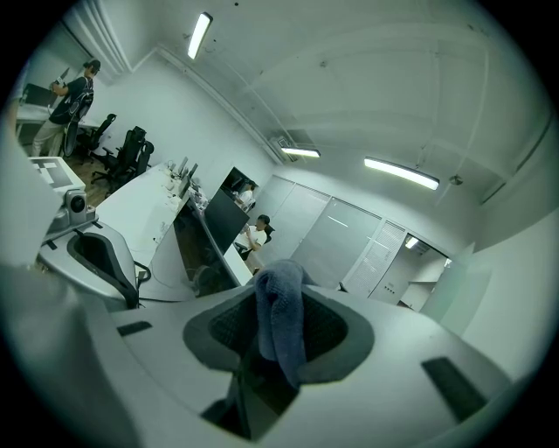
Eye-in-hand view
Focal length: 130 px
**What's nearer the camera in this picture, the point at [337, 172] or the point at [376, 243]?**
point at [376, 243]

**Let me know the depth of the point at [316, 146]. [metres] No need to be exact. Number only.**
3.5

**Depth of the point at [187, 186] from the viewer? [metres] No need to be exact. Number only.**
1.5

**Which has the lower depth value, the point at [281, 177] or the point at [227, 321]?**
point at [227, 321]

